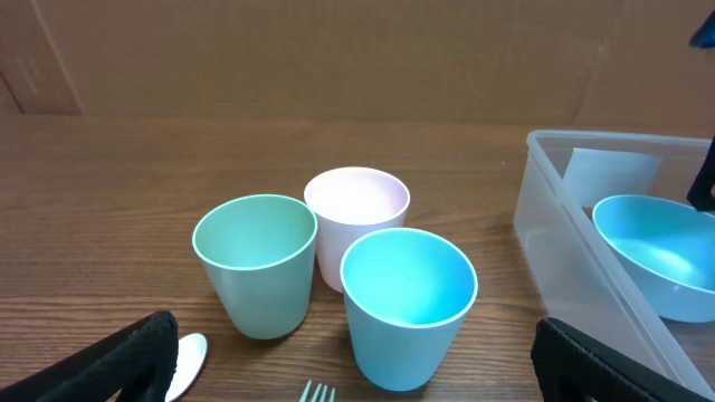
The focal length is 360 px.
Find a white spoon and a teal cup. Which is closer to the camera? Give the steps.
White spoon: at (192, 344), depth ≈ 24.9 cm
Teal cup: at (254, 235), depth ≈ 27.5 cm
Depths: 24.9 < 27.5
Answer: white spoon
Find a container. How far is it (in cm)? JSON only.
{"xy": [587, 165], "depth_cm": 33.5}
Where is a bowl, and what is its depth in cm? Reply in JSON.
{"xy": [659, 235], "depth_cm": 34.0}
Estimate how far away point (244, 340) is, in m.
0.261
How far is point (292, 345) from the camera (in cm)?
25.8
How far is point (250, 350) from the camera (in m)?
0.254
